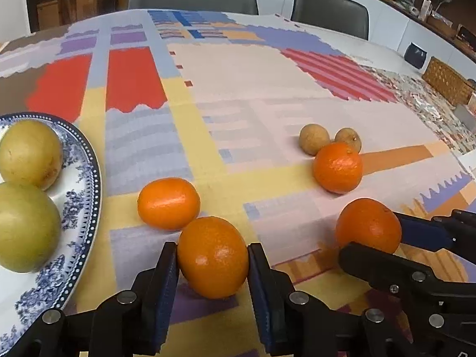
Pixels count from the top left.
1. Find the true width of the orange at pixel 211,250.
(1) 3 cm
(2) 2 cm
1
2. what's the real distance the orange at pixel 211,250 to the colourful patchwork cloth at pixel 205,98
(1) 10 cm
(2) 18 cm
2
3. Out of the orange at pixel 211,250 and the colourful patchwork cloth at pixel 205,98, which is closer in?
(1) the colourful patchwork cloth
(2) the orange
2
